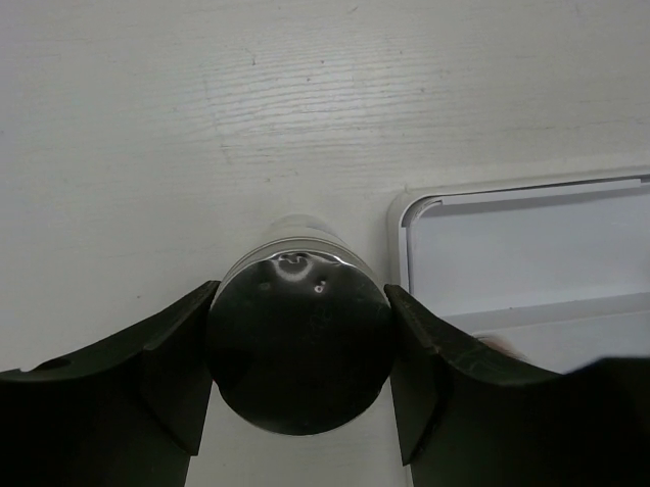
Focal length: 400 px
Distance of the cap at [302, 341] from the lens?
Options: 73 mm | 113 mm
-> 113 mm
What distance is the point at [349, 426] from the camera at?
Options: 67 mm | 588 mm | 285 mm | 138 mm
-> 285 mm
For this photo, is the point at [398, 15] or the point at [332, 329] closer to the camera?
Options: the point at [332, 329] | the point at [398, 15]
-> the point at [332, 329]
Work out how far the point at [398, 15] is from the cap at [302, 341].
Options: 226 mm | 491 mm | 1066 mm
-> 226 mm
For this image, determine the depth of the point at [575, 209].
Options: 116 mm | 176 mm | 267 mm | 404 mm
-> 267 mm
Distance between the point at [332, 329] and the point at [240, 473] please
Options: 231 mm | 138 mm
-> 231 mm
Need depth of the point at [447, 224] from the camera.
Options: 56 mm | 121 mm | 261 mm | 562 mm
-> 261 mm
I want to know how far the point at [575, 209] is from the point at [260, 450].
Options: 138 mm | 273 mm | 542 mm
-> 273 mm
